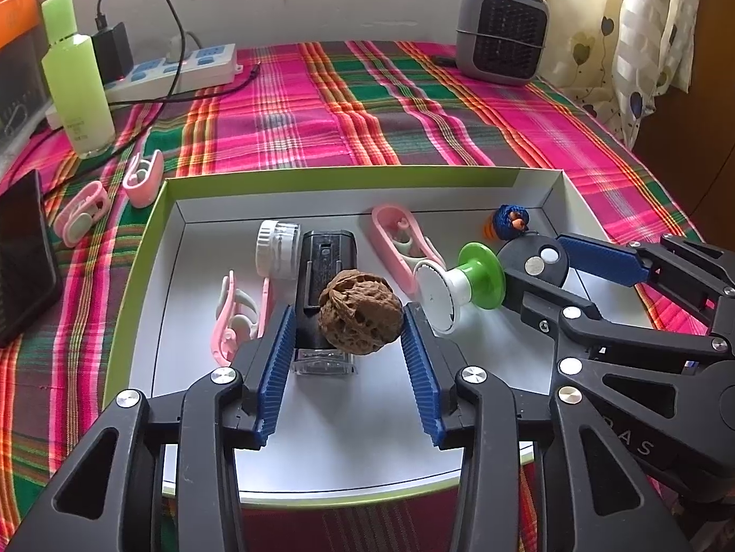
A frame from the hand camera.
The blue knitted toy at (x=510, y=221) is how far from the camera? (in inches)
6.5in

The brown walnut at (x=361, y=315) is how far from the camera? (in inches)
4.1in

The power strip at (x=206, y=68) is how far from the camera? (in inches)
11.6in

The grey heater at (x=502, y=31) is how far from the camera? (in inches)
12.0in

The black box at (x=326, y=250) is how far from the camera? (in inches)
5.8in

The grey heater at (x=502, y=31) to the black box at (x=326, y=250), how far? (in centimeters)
34.4cm

